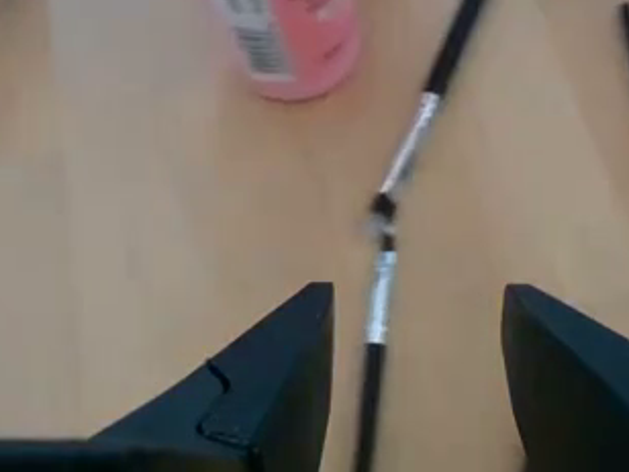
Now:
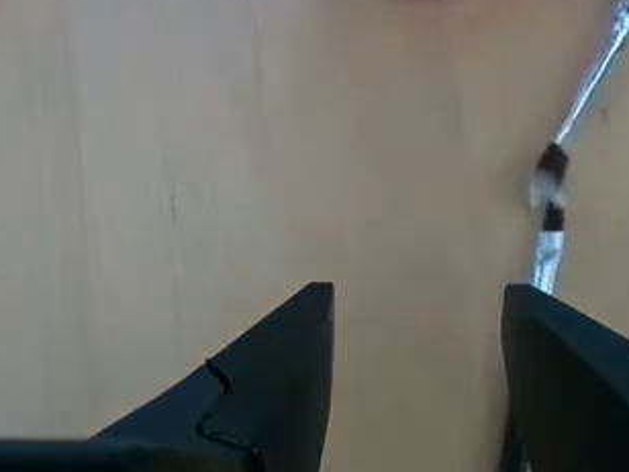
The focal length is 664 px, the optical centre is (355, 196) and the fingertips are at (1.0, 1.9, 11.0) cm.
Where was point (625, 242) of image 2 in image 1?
[441, 255]
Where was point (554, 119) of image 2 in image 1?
[380, 177]
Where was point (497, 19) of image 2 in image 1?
[343, 115]
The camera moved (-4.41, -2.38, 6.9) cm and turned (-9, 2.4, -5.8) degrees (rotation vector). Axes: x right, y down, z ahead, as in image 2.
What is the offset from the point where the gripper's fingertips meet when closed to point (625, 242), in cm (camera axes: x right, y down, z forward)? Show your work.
In image 1: (441, 255)
Lens distortion: small
Without the rotation = (441, 255) rotated by (9, -2.4, 5.8) degrees = (412, 158)
Parallax in x = 412 − 625 = -213 px
Pixels from centre = 412 − 355 = 57 px
Depth = (focal length × move right − pixels from centre × move ahead) ÷ parallax = (664 × (-4.41) − 57 × 6.9) ÷ (-213) = (-2928.24 − 393.3) ÷ (-213) = -3321.54 ÷ (-213) = 15.6 cm
Right of the camera = (x − centre x) × depth ÷ focal length = (625 − 355) × 15.6 ÷ 664 = 6.3 cm
Down from the camera = (y − centre y) × depth ÷ focal length = (242 − 196) × 15.6 ÷ 664 = 1.1 cm
Offset = (right, down, depth) − fingertips = (6.3, 1.1, 15.6) − (1.0, 1.9, 11.0) = (5.3, -0.8, 4.6) cm
Would the fingertips close on that exact spot? no
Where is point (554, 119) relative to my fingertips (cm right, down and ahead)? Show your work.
In image 1: (380, 177)
Lens distortion: small
Without the rotation = (380, 177) rotated by (9, -2.4, 5.8) degrees = (360, 73)
Parallax in x = 360 − 554 = -194 px
Pixels from centre = 360 − 355 = 5 px
Depth = (focal length × move right − pixels from centre × move ahead) ÷ parallax = (664 × (-4.41) − 5 × 6.9) ÷ (-194) = (-2928.24 − 34.5) ÷ (-194) = -2962.74 ÷ (-194) = 15.3 cm
Right of the camera = (x − centre x) × depth ÷ focal length = (554 − 355) × 15.3 ÷ 664 = 4.6 cm
Down from the camera = (y − centre y) × depth ÷ focal length = (119 − 196) × 15.3 ÷ 664 = -1.8 cm
Offset = (right, down, depth) − fingertips = (4.6, -1.8, 15.3) − (1.0, 1.9, 11.0) = (3.6, -3.7, 4.3) cm
Would the fingertips close on that exact spot? no
